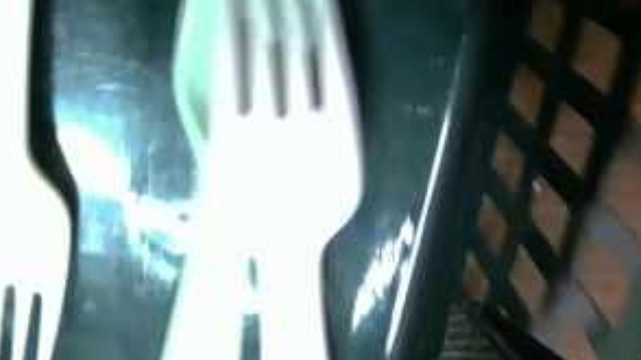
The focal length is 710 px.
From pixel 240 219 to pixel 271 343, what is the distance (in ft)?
0.114

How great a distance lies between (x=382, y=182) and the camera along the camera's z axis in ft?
0.478

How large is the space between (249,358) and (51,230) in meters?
0.054

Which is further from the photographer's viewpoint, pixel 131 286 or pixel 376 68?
pixel 131 286

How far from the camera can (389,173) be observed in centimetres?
14.4

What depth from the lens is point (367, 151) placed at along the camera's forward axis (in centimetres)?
14.2

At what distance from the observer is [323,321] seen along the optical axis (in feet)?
0.532

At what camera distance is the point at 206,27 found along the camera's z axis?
12.6 cm

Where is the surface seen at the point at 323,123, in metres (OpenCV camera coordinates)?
(0.000, -0.011, 0.135)

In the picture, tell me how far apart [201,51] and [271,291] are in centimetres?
5.7

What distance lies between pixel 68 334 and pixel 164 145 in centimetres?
5.5

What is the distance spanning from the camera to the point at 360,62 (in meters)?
0.133

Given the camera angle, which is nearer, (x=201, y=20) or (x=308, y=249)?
(x=201, y=20)

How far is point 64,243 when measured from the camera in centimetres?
14.7

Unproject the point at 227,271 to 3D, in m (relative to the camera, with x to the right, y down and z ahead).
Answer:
(-0.020, 0.019, 0.154)

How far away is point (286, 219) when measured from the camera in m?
0.145

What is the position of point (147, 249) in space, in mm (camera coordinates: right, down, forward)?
(-37, 15, 150)

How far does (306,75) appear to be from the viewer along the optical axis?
13.1 cm

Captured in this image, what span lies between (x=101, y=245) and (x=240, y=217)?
0.032 m

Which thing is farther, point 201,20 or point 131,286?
point 131,286
